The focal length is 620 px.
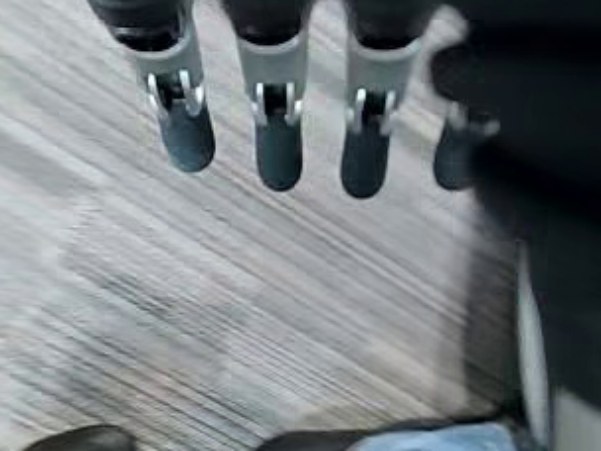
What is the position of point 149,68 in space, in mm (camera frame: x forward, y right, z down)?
(160, -36, -38)

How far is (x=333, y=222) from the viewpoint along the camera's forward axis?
2.247 ft

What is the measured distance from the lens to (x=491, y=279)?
2.401ft

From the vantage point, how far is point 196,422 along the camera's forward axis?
0.602m

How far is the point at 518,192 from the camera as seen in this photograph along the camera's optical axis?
0.204 feet

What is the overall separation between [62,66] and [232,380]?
344mm

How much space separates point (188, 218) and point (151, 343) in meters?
0.128

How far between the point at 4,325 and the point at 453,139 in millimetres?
523

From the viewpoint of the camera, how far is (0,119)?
61.3 centimetres

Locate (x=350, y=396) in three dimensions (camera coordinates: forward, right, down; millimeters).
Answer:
(647, 53, 184)

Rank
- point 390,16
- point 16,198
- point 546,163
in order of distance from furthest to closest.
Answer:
point 16,198 > point 390,16 > point 546,163

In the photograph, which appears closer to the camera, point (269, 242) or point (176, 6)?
point (176, 6)

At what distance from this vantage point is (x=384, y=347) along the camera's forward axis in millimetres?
670

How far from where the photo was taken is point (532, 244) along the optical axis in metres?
0.063

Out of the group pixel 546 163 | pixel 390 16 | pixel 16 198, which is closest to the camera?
pixel 546 163

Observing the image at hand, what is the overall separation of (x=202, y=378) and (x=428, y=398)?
24.9cm

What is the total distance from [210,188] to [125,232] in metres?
0.094

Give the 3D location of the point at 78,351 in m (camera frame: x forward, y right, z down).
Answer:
(0.588, -0.202, 0.117)

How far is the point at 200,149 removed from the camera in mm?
197

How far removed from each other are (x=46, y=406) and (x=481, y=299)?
47.3cm

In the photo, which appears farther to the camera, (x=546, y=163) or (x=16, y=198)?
(x=16, y=198)

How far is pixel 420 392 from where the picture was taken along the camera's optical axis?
67.0 cm

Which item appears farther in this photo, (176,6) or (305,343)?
(305,343)
